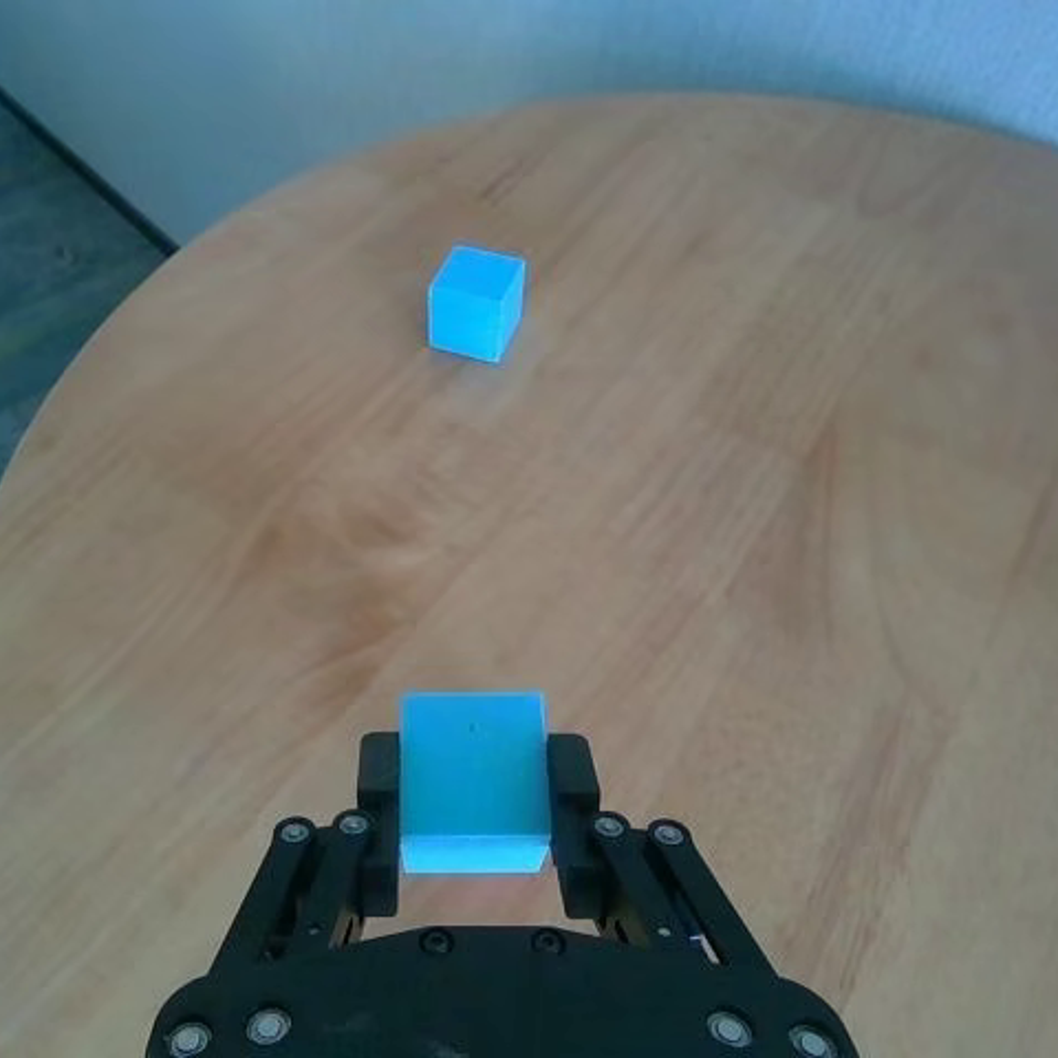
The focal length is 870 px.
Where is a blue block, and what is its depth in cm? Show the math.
Location: (472, 799)
Endpoints: (474, 693), (474, 871)
Size in the image = 871 - 693 = 178 px
True size: about 3.4 cm
Depth = focal length * true size / size in the image = 870 * 3.4 / 178 = 16.6 cm
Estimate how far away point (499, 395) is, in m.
0.345
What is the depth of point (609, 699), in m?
0.265
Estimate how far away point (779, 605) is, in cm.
28.4
